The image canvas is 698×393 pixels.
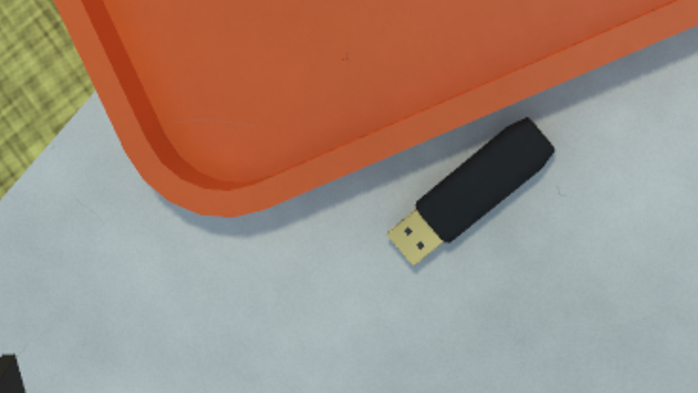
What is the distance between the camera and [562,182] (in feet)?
0.838

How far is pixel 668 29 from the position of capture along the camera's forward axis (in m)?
0.226

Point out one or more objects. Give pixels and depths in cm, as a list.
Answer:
- USB stick (473,189): 25.2 cm

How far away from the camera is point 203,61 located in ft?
0.884

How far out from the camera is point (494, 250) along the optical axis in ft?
0.866

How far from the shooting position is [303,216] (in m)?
0.275

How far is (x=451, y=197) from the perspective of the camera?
25.4cm

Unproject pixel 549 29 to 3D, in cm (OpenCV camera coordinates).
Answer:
(5.4, -4.5, 24.5)

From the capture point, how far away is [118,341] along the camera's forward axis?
298 millimetres

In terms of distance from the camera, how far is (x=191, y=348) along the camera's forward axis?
0.960 feet
